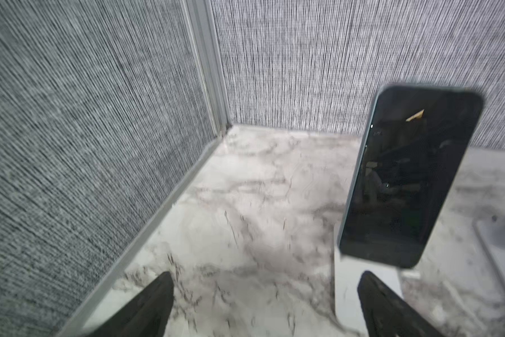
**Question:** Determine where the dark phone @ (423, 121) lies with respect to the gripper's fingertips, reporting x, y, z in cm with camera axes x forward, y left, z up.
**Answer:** (4.5, -11.9, 8.6)

